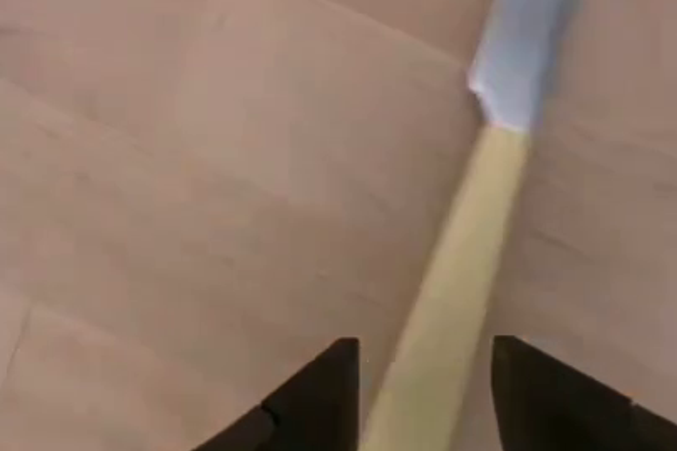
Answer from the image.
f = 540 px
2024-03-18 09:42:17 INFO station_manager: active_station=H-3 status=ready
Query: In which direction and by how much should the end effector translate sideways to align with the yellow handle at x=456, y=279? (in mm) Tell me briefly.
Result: Best guess: 10 mm right.
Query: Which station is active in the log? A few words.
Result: Station H-3
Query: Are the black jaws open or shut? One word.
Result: Open
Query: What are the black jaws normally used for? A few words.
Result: Grasping and picking up objects
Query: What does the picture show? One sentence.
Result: A utensil with a yellow handle and a pale bluish-grey end lies on a light wooden surface, with two black jaws at the bottom edge.
